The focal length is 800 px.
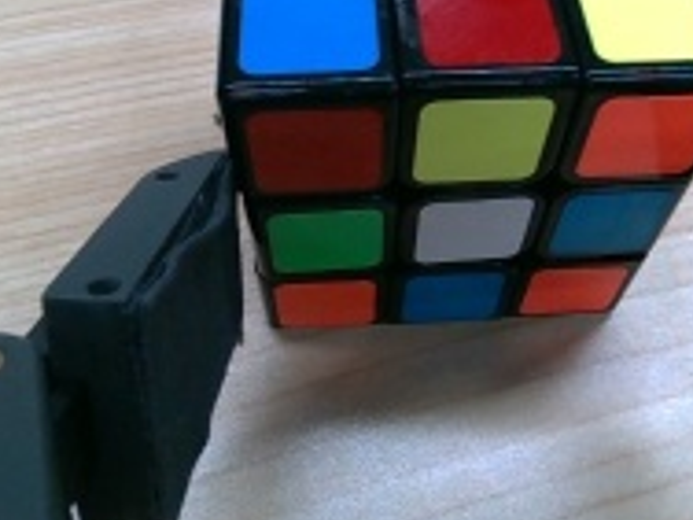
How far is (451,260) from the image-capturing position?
94 millimetres

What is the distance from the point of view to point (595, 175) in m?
0.08

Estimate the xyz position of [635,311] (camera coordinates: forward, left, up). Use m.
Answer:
(0.128, -0.047, -0.008)

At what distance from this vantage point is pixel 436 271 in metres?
0.10

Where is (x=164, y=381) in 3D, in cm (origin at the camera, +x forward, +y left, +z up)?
(7.2, 1.6, -1.0)

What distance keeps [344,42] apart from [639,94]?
0.089 feet

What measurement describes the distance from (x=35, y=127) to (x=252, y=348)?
2.43 inches

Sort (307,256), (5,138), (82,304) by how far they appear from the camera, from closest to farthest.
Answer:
(82,304) < (307,256) < (5,138)

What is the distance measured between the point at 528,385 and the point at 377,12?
70mm

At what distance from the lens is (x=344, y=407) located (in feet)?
0.40

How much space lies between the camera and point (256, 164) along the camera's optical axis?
0.08 metres

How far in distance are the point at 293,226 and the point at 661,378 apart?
0.07m

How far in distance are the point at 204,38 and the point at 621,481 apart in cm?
11.1

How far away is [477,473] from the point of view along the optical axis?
0.12 m

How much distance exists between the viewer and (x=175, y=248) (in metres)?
0.08

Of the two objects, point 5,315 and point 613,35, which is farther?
point 5,315

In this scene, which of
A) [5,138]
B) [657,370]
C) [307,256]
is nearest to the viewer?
[307,256]

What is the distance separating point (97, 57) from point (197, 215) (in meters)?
0.09

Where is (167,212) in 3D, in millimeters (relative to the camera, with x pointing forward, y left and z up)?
(81, 18, 5)

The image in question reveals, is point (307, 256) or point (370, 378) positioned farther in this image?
point (370, 378)

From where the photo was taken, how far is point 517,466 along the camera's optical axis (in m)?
0.12

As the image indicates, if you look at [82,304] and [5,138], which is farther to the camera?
[5,138]

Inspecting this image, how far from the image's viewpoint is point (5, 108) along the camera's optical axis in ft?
0.50
